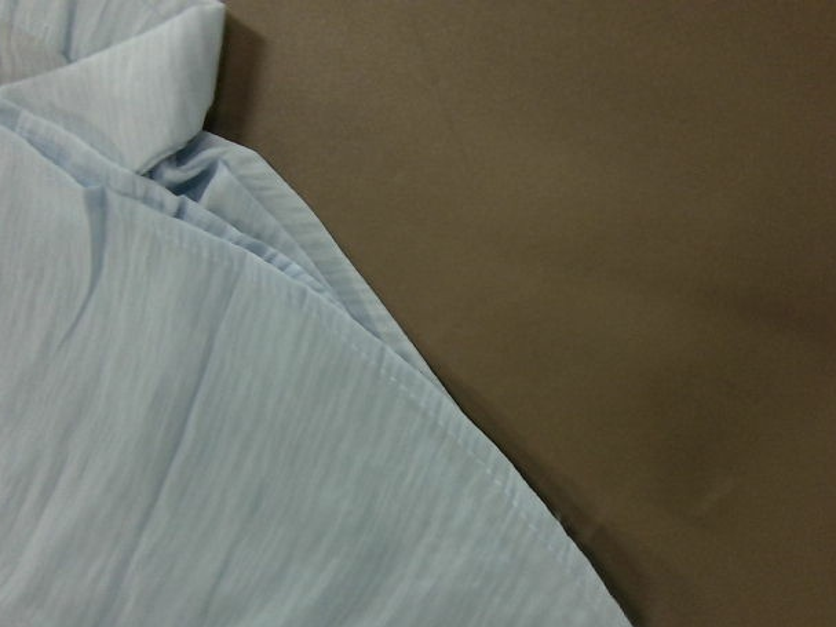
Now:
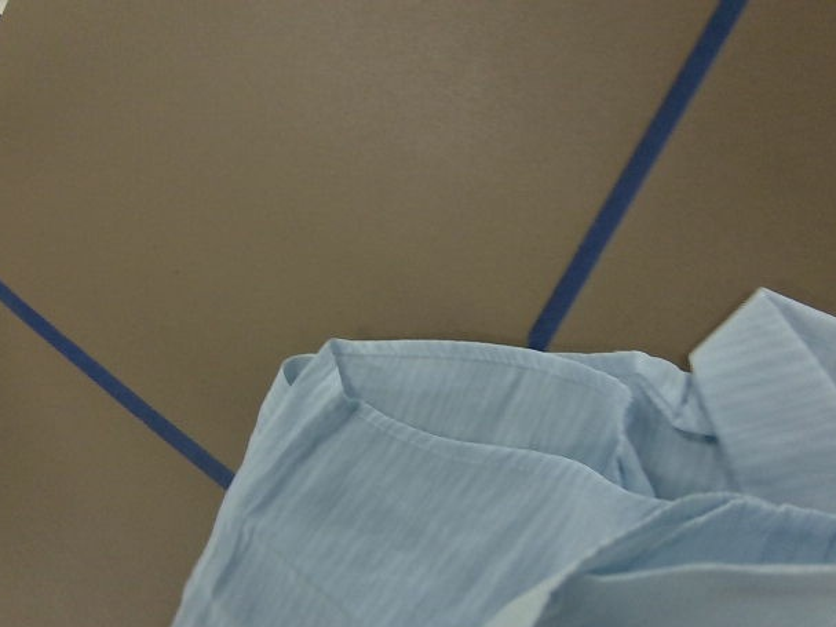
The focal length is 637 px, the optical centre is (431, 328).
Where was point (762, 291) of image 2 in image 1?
out of view
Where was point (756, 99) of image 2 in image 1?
out of view
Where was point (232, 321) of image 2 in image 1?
out of view
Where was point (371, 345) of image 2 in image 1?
out of view
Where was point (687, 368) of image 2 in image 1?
out of view
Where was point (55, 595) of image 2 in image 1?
out of view
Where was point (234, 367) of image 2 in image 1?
out of view
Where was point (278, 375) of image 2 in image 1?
out of view
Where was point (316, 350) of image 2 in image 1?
out of view
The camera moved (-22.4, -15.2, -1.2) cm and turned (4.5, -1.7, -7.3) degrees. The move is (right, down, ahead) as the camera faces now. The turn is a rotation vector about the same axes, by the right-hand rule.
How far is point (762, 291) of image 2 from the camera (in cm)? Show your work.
Match in image 1: out of view, so can't triangulate
Depth by eye ≈ 24.3 cm
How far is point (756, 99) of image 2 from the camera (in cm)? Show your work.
Match in image 1: out of view, so can't triangulate
Depth by eye ≈ 24.8 cm
